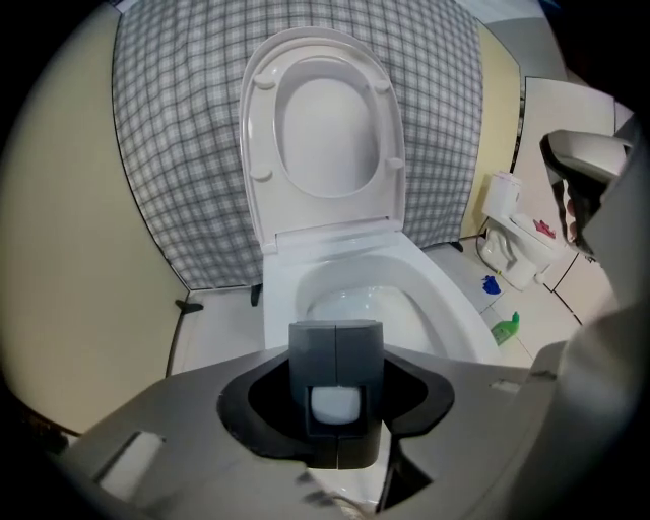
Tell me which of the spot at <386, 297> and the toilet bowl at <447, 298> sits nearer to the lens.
The toilet bowl at <447, 298> is closer to the camera.
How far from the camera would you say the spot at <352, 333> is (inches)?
I'd say 3.2 in.
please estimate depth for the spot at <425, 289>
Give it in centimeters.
Roughly 27.7 cm from the viewpoint.
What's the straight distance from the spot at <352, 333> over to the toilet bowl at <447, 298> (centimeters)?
approx 24.5 cm
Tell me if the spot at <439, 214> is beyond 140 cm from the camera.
no
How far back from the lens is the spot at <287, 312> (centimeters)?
I'd say 23.0 cm.
